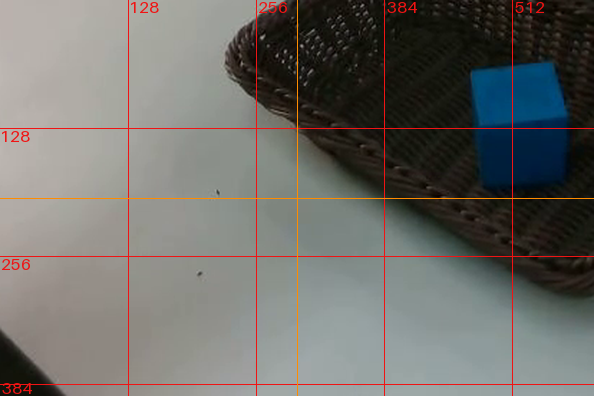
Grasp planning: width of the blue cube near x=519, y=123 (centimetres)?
5.2 cm

